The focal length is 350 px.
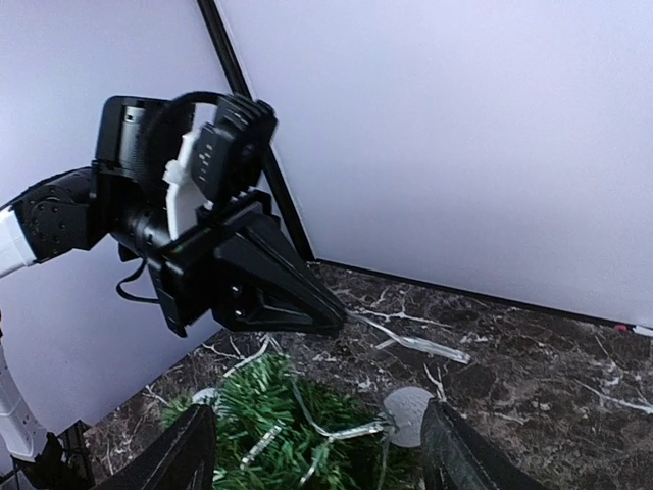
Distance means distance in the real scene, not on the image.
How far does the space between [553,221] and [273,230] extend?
0.436 meters

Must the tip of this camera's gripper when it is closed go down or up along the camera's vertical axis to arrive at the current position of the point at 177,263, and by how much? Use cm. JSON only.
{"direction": "up", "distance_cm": 4.2}

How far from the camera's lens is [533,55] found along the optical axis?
339 millimetres

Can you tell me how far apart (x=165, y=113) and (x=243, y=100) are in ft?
0.294

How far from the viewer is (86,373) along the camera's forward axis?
610 mm

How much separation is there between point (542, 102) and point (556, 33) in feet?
0.315

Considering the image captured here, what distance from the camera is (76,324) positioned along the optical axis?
0.593 metres

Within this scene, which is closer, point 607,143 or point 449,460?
point 449,460

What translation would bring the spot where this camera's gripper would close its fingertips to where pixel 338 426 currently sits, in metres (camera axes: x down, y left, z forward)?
(0.046, -0.011, 0.080)

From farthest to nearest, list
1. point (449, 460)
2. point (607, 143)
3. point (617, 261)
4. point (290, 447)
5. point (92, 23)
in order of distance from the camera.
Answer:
1. point (92, 23)
2. point (617, 261)
3. point (607, 143)
4. point (290, 447)
5. point (449, 460)

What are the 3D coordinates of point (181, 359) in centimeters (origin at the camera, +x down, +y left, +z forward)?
(25.1, 30.0, 70.5)

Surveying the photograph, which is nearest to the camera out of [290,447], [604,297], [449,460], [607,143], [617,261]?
[449,460]

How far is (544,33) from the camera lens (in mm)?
310

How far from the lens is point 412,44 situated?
452mm

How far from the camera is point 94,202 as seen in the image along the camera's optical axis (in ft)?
0.755

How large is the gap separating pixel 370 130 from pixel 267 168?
0.335m

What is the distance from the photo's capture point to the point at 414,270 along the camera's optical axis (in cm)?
70.6

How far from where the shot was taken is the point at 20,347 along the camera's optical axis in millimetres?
512

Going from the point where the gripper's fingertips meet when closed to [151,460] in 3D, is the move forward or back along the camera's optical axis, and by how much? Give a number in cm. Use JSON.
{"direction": "back", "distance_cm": 3.2}

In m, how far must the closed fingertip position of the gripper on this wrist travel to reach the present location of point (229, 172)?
0.120

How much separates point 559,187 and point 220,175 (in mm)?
457

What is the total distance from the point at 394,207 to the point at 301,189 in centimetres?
27.1

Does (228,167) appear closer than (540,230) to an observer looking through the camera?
Yes

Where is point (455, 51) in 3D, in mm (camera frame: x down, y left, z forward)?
(-272, -194, 412)

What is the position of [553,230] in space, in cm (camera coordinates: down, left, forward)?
(-2.3, -35.3, 44.0)

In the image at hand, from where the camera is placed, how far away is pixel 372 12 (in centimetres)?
46.2

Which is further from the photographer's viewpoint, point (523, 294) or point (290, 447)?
point (523, 294)
